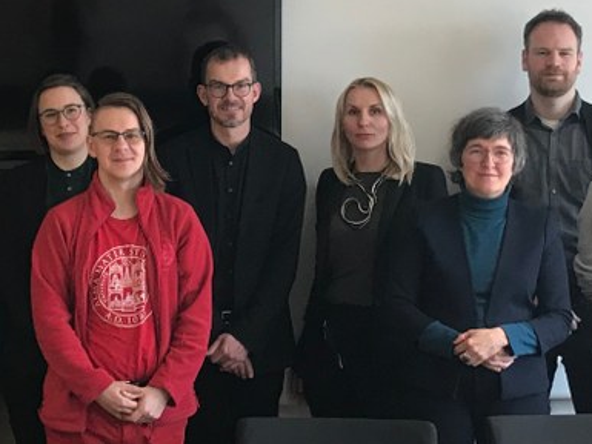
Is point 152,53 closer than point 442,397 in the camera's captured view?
No

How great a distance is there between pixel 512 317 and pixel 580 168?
73 cm

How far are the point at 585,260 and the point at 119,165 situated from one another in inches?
54.5

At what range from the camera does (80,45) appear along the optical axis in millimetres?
3106

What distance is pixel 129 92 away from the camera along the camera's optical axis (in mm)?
3146

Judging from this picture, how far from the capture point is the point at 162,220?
2486mm

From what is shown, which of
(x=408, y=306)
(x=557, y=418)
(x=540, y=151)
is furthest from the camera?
(x=540, y=151)

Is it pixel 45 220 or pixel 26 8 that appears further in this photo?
pixel 26 8

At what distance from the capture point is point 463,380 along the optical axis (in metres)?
2.63

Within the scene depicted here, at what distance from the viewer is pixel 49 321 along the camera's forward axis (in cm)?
239

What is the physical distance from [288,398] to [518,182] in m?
1.04

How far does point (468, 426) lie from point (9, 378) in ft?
4.20

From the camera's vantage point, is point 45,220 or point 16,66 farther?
point 16,66

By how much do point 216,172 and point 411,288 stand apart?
69cm

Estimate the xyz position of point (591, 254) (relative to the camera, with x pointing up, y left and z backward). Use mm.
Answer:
(-92, -840, -2894)

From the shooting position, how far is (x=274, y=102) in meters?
3.21

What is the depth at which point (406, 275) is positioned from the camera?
2679mm

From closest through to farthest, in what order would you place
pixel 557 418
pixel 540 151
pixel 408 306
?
pixel 557 418, pixel 408 306, pixel 540 151

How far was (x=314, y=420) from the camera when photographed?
2123 mm

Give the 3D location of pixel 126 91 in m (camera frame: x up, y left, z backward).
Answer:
(0.43, 0.55, -3.15)

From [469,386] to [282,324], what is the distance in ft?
2.03

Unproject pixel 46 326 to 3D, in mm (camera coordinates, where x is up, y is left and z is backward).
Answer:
(-263, 625, -2399)

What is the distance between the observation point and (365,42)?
3.28 meters
